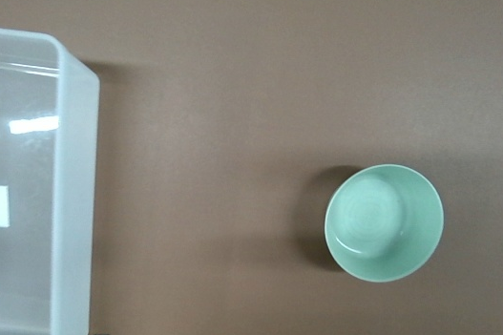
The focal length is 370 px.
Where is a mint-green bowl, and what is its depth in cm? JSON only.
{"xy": [385, 214], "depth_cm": 40.9}
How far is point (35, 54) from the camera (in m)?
0.326
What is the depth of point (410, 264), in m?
0.382
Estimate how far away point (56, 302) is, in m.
0.324
